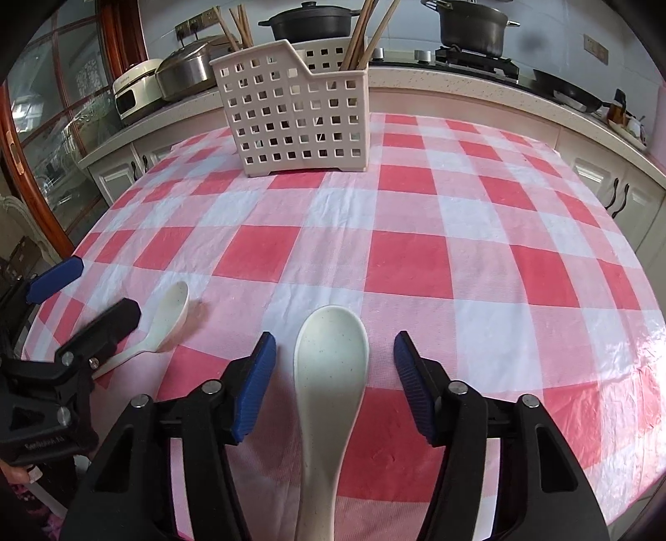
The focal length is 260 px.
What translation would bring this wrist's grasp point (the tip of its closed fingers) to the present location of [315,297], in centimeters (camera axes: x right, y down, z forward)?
(-1.3, -2.3, 2.8)

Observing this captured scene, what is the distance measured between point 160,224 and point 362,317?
249 millimetres

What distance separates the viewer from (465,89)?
1.066 ft

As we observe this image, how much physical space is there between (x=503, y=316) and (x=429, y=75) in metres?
0.42

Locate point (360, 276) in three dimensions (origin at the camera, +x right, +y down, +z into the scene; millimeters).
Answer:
(17, 1, 164)

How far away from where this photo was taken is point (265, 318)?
15.0cm

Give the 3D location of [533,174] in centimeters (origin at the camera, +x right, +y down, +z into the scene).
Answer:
(26.3, -13.3, 24.6)

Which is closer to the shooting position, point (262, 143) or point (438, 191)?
point (438, 191)

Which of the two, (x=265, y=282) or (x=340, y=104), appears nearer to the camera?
(x=265, y=282)

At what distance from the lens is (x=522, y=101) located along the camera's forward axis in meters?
0.30

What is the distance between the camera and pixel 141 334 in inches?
5.85

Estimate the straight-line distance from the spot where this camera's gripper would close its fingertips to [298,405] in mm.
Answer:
37

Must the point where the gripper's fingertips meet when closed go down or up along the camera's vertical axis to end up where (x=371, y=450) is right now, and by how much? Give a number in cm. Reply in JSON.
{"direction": "down", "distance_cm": 4.5}

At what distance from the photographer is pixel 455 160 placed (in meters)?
0.27

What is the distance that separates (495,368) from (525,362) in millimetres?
22

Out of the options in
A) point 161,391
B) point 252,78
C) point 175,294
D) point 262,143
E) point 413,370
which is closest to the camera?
point 413,370

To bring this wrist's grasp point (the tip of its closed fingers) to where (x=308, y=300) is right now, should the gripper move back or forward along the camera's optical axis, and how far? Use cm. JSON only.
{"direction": "forward", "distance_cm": 2.7}

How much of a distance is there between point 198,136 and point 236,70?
0.42m

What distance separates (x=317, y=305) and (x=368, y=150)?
176 mm

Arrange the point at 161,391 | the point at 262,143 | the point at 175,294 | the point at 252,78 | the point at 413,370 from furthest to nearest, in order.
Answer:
the point at 262,143
the point at 252,78
the point at 175,294
the point at 161,391
the point at 413,370

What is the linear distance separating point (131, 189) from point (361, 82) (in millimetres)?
439

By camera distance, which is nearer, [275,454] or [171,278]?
[275,454]

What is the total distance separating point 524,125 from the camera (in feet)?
1.12

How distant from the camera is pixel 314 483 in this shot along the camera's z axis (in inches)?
3.41

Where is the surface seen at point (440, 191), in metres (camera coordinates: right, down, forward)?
(0.100, -0.079, 0.220)

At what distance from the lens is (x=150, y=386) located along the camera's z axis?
12.3 cm

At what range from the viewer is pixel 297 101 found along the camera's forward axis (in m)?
0.20
